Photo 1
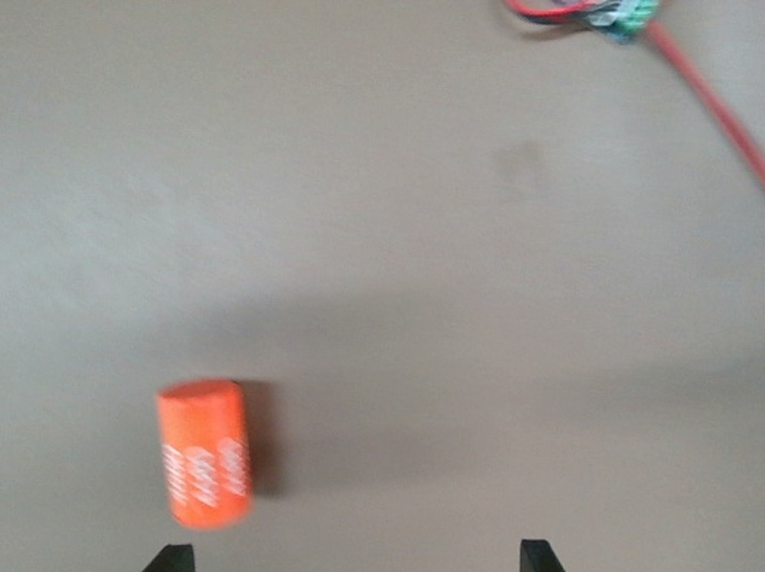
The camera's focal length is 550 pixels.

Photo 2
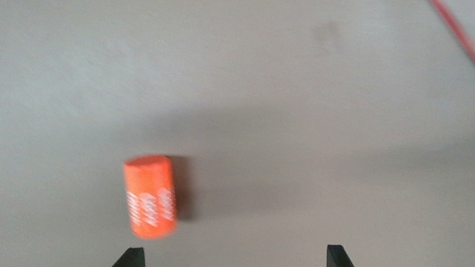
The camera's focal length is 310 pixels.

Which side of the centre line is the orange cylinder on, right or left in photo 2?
Left.

